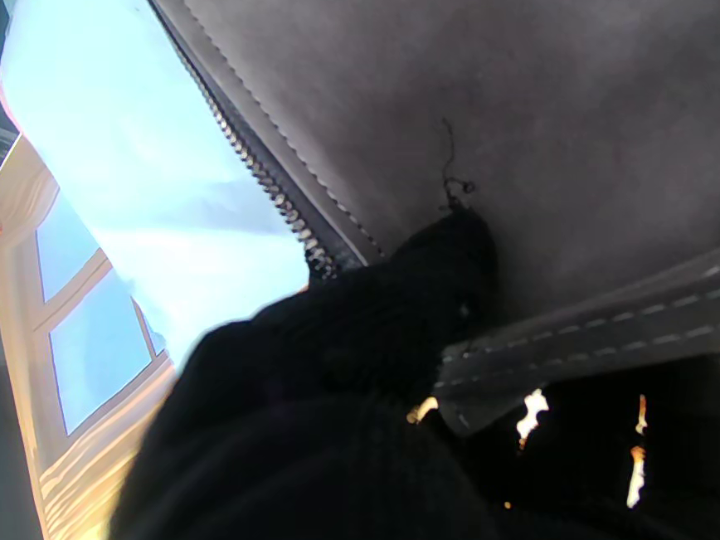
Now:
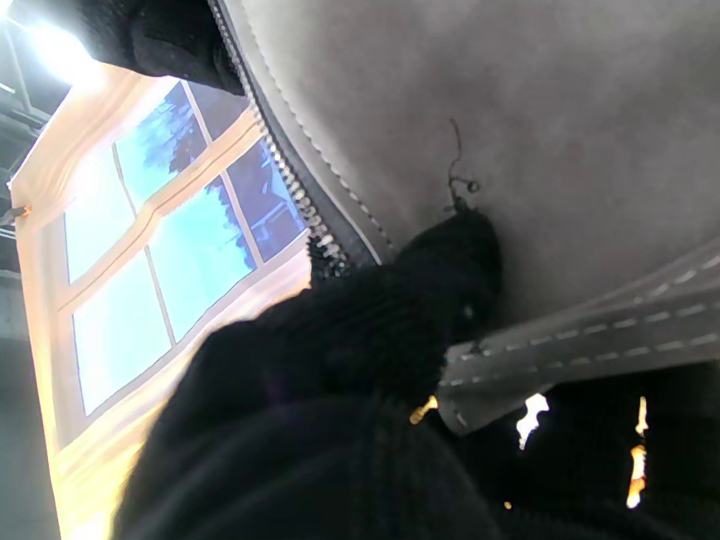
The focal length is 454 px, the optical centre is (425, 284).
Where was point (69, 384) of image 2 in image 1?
[49, 404]
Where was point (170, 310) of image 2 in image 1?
[149, 324]
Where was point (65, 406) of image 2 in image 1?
[46, 426]
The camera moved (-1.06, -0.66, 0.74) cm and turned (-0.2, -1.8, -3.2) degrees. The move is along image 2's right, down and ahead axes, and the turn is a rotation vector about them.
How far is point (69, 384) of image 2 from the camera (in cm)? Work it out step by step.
Same point in image 1: (49, 404)
Lens distortion: small
Corrected for the turn = (49, 404) rotated by (0.2, 1.8, 3.2) degrees = (67, 379)
Disparity in y = 379 - 384 = -5 px, too small to triangulate
Estimated depth ~ 73.9 cm
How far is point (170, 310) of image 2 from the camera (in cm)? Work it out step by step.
Same point in image 1: (149, 324)
Lens distortion: small
Corrected for the turn = (149, 324) rotated by (0.2, 1.8, 3.2) degrees = (167, 307)
Disparity in x = 167 - 170 = -3 px, too small to triangulate
Estimated depth ~ 69.4 cm
